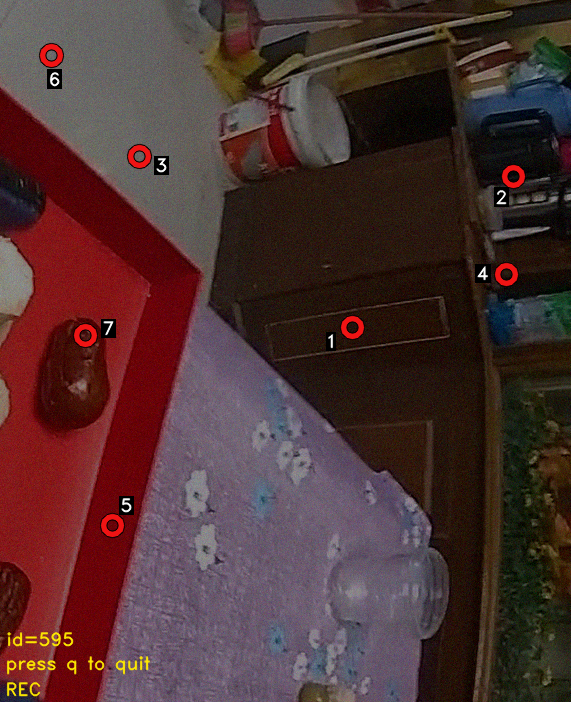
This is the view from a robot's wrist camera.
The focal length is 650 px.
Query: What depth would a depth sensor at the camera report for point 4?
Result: 1.57 m
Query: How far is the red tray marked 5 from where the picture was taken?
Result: 0.27 m
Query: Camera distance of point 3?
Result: 1.60 m
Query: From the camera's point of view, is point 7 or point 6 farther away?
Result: point 6
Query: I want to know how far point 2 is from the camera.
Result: 1.61 m
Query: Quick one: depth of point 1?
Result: 1.63 m
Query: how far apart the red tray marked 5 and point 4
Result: 1.47 m
